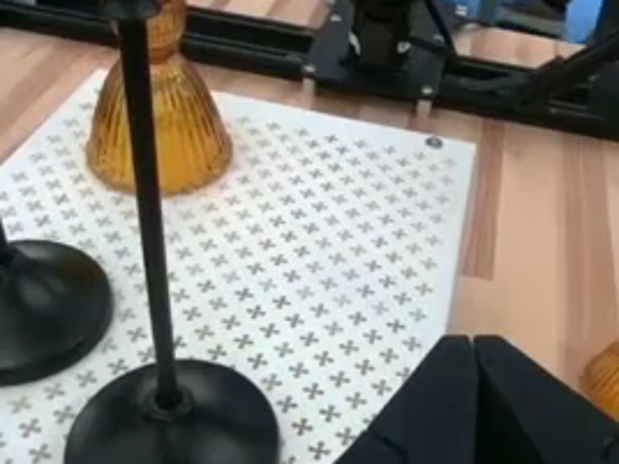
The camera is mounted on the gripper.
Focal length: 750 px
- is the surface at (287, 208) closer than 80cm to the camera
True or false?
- True
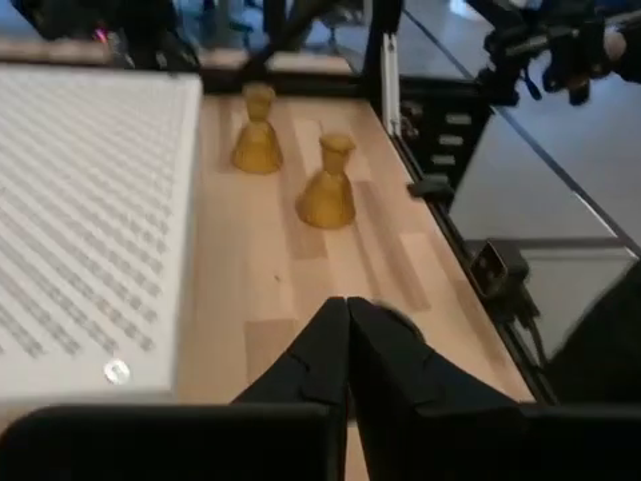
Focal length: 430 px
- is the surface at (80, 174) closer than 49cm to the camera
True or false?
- True
